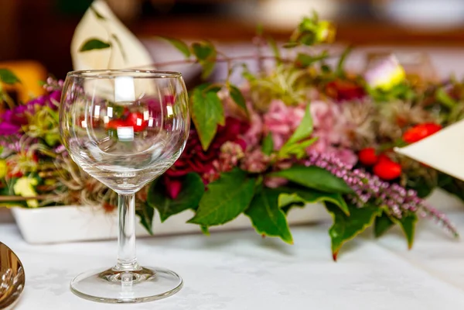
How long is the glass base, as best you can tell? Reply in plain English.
That's around 0.068m.
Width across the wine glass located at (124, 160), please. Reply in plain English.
I'd say 0.062m.
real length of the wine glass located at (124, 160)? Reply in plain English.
close to 0.136m
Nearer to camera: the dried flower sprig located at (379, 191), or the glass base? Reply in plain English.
That would be the glass base.
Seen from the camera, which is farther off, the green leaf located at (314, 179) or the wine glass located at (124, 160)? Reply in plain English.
That's the green leaf.
